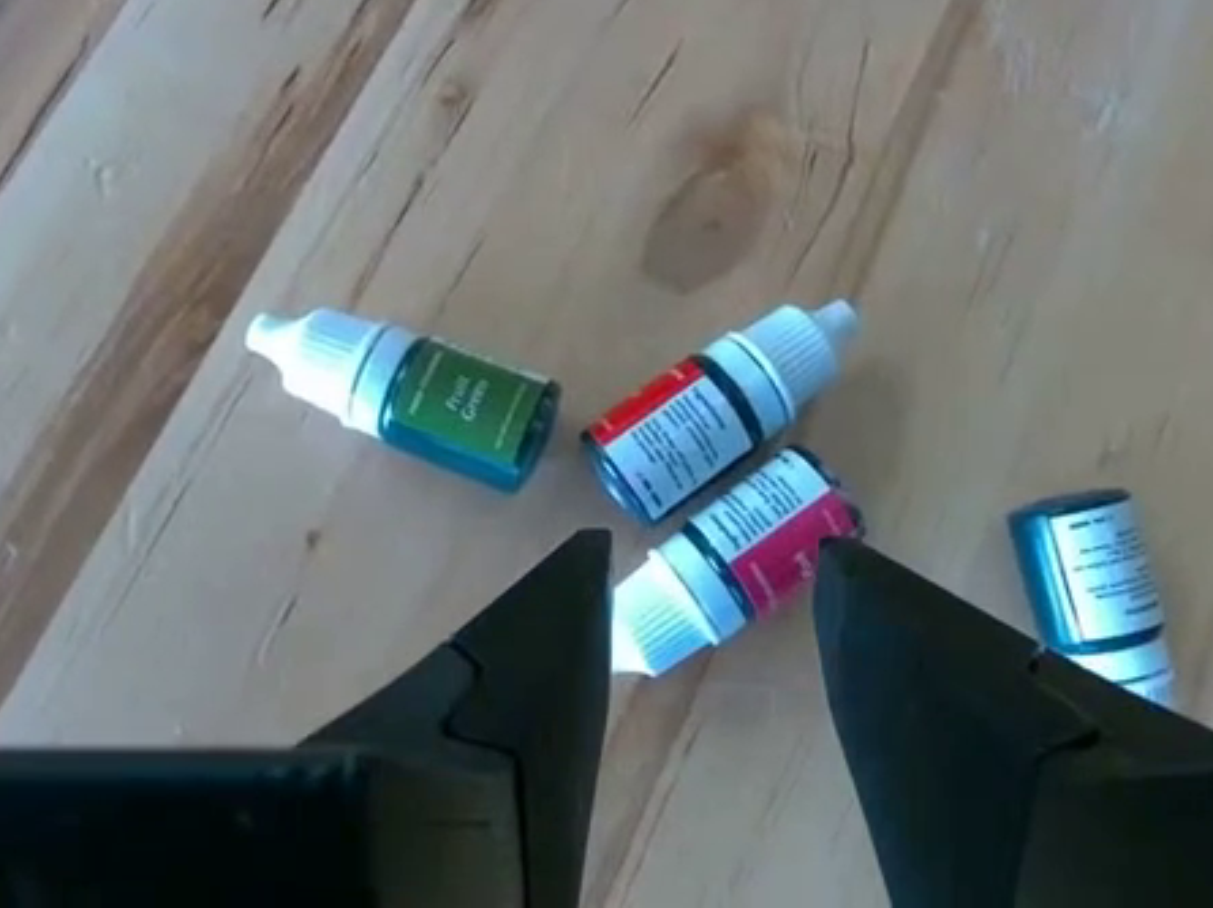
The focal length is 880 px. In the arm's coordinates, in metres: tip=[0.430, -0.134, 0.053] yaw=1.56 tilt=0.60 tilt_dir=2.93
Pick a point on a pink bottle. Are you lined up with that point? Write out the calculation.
Pink bottle: at (724, 553)
Where the gripper would land if lowered straight down: (699, 588)
Offset right in the picture ≈ 0.004 m
Offset up in the picture ≈ 0.005 m
Picture right, in the arm's axes = (cos(yaw), sin(yaw)) = (cos(1.56), sin(1.56)) = (0.011, 1.000)
Picture up, in the arm's axes = (-sin(yaw), cos(yaw)) = (-1.000, 0.011)
Move = offset right × picture right + offset up × picture up = 0.004 × (0.011, 1.000) + 0.005 × (-1.000, 0.011) = (-0.005, 0.004) m
New position = tip + move = (0.430, -0.134) + (-0.005, 0.004) = (0.425, -0.130) m
Distance to move = √((-0.005)² + 0.004²) = 0.006 m
Lined up (within 0.02 m)? 0.006 < 0.02, so yes
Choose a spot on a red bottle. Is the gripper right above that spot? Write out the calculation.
Red bottle: at (711, 417)
Where the gripper would land if lowered straight down: (699, 588)
Offset right in the picture ≈ 0.003 m
Offset up in the picture ≈ 0.026 m
Picture right, in the arm's axes = (cos(yaw), sin(yaw)) = (cos(1.56), sin(1.56)) = (0.011, 1.000)
Picture up, in the arm's axes = (-sin(yaw), cos(yaw)) = (-1.000, 0.011)
Move = offset right × picture right + offset up × picture up = 0.003 × (0.011, 1.000) + 0.026 × (-1.000, 0.011) = (-0.026, 0.003) m
New position = tip + move = (0.430, -0.134) + (-0.026, 0.003) = (0.404, -0.131) m
Distance to move = √((-0.026)² + 0.003²) = 0.026 m
Lined up (within 0.02 m)? 0.026 ≥ 0.02, so no
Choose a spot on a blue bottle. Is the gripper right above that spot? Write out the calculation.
Blue bottle: at (1091, 583)
Where the gripper would land if lowered straight down: (699, 588)
Offset right in the picture ≈ 0.064 m
Offset up in the picture ≈ 0.002 m
Picture right, in the arm's axes = (cos(yaw), sin(yaw)) = (cos(1.56), sin(1.56)) = (0.011, 1.000)
Picture up, in the arm's axes = (-sin(yaw), cos(yaw)) = (-1.000, 0.011)
Move = offset right × picture right + offset up × picture up = 0.064 × (0.011, 1.000) + 0.002 × (-1.000, 0.011) = (-0.001, 0.064) m
New position = tip + move = (0.430, -0.134) + (-0.001, 0.064) = (0.429, -0.070) m
Distance to move = √((-0.001)² + 0.064²) = 0.064 m
Lined up (within 0.02 m)? 0.064 ≥ 0.02, so no
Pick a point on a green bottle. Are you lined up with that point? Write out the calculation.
Green bottle: at (414, 398)
Where the gripper would land if lowered straight down: (699, 588)
Offset right in the picture ≈ -0.043 m
Offset up in the picture ≈ 0.029 m
Picture right, in the arm's axes = (cos(yaw), sin(yaw)) = (cos(1.56), sin(1.56)) = (0.011, 1.000)
Picture up, in the arm's axes = (-sin(yaw), cos(yaw)) = (-1.000, 0.011)
Move = offset right × picture right + offset up × picture up = -0.043 × (0.011, 1.000) + 0.029 × (-1.000, 0.011) = (-0.029, -0.043) m
New position = tip + move = (0.430, -0.134) + (-0.029, -0.043) = (0.401, -0.177) m
Distance to move = √((-0.029)² + (-0.043)²) = 0.052 m
Lined up (within 0.02 m)? 0.052 ≥ 0.02, so no
